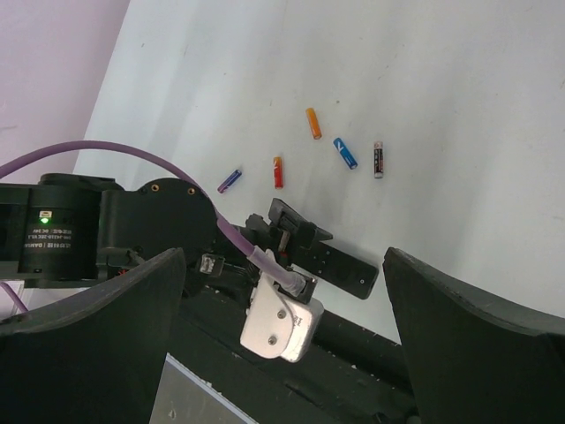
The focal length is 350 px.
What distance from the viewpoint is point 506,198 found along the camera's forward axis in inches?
12.90

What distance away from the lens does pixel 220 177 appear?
520 millimetres

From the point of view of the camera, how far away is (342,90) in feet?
1.432

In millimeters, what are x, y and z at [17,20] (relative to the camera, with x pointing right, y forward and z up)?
(-508, 646, 365)

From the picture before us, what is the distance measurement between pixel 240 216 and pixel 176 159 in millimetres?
178

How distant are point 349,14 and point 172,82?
0.334 meters

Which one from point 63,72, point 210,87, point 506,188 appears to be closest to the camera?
point 506,188

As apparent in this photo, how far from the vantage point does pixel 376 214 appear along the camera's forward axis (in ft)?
1.279

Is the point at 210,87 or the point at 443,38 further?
the point at 210,87

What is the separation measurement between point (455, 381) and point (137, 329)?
0.089 m

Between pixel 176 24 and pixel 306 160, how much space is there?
41.7cm

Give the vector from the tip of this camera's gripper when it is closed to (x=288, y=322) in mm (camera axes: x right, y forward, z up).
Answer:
(2, 84, -56)

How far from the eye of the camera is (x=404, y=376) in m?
0.353

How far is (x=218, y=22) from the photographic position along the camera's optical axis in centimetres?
58.0

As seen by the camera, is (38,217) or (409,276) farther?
(38,217)

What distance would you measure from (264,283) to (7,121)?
0.729 metres

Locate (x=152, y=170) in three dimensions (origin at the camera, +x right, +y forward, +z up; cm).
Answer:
(-23.7, 60.7, 7.8)

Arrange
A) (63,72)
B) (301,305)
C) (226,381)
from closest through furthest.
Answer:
1. (301,305)
2. (226,381)
3. (63,72)

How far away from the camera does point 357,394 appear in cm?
36.6

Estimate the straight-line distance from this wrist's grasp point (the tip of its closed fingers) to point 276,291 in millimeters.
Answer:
97

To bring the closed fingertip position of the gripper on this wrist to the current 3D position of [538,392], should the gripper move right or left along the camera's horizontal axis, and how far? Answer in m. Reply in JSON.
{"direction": "right", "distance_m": 0.046}

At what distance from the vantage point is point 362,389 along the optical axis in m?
0.365

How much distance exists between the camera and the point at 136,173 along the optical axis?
62.9 cm

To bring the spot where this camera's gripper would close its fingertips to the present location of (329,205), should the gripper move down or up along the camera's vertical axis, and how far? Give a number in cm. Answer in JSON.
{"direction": "up", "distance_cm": 2.8}

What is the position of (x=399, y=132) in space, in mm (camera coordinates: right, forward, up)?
(128, 391, 93)

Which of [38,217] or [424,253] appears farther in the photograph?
[424,253]

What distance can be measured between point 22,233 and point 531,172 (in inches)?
16.61
